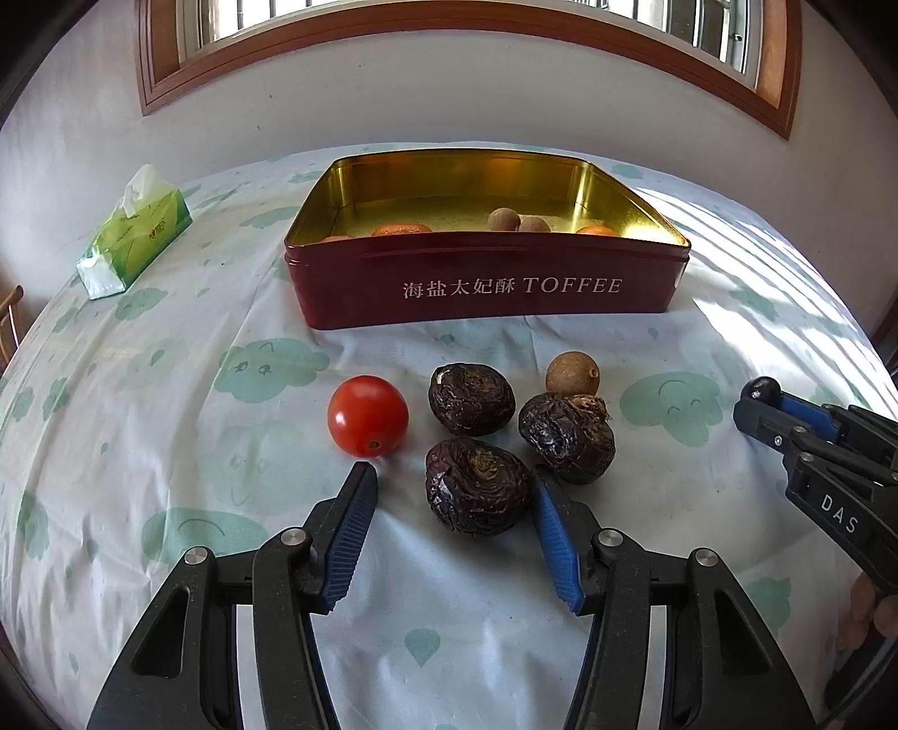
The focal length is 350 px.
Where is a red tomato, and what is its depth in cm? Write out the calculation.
Position in the image: (366, 411)
Edges: (328, 416), (408, 416)
Apparent size = 408 − 328 = 80 px
Actual size ≈ 2.9 cm
Depth = focal length × actual size / apparent size = 350 × 2.9 / 80 = 12.7 cm
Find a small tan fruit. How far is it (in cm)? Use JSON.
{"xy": [572, 373], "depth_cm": 13.3}
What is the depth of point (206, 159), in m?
0.510
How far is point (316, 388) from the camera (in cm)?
15.2
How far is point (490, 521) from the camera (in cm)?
9.6
